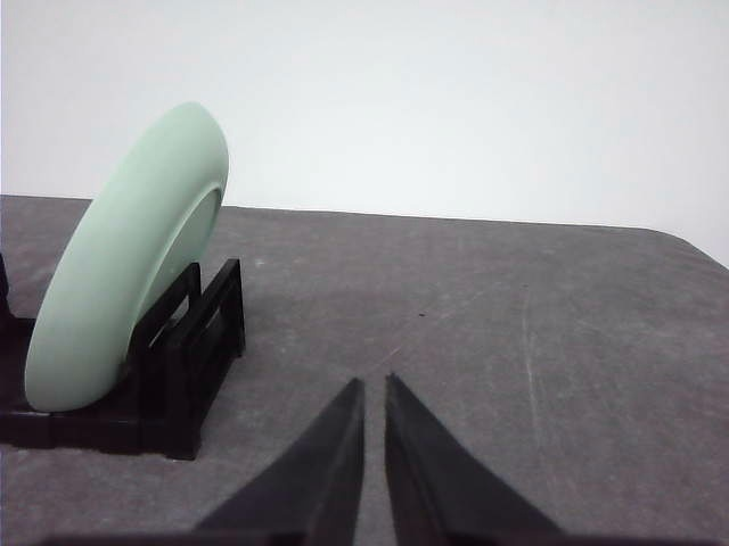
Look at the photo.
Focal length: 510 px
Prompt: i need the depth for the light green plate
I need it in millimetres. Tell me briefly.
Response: About 245 mm.

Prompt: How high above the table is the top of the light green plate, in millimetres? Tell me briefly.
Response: It reaches 183 mm.

